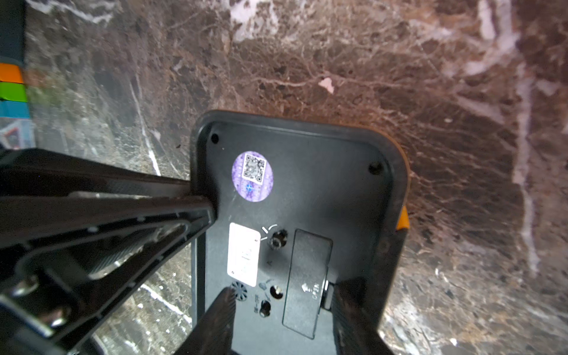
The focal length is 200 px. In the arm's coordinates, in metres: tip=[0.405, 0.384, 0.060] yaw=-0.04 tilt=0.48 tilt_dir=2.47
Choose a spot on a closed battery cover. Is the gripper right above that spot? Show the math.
Closed battery cover: at (307, 277)
Going straight down, the gripper lands at: (288, 285)
Error right in the picture: about 0.010 m
Error up in the picture: about 0.007 m
Picture right, in the arm's axes = (cos(yaw), sin(yaw)) = (cos(-0.04), sin(-0.04)) = (0.999, -0.040)
Picture up, in the arm's axes = (-sin(yaw), cos(yaw)) = (0.040, 0.999)
Move = error right * picture right + error up * picture up = 0.010 * (0.999, -0.040) + 0.007 * (0.040, 0.999) = (0.010, 0.007) m
Target = tip + move = (0.405, 0.384) + (0.010, 0.007) = (0.415, 0.391) m
Distance to move = sqrt(0.010^2 + 0.007^2) = 0.012 m
Lined up (within 0.02 m)? 0.012 < 0.02, so yes
